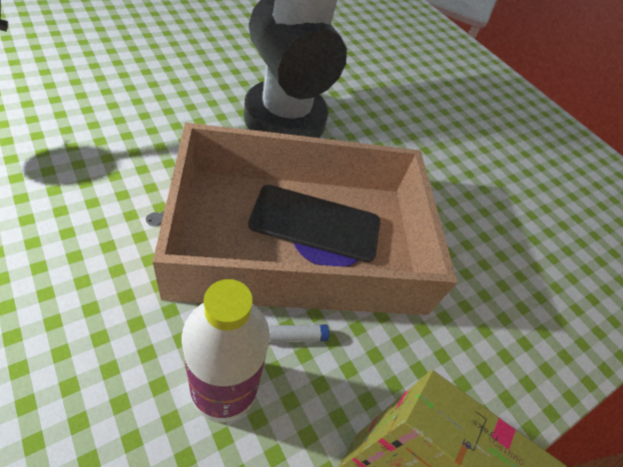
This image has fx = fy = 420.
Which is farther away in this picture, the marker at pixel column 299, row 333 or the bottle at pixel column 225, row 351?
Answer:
the marker
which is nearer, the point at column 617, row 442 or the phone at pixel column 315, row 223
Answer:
the phone at pixel column 315, row 223
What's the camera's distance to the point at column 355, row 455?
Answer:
~32.3 centimeters
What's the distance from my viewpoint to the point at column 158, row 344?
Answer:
~41.5 centimeters
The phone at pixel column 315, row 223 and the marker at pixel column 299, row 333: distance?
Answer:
~15.0 centimeters
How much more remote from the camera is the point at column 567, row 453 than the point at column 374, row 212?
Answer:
~54.5 centimeters
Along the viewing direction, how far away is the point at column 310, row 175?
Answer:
~57.0 centimeters
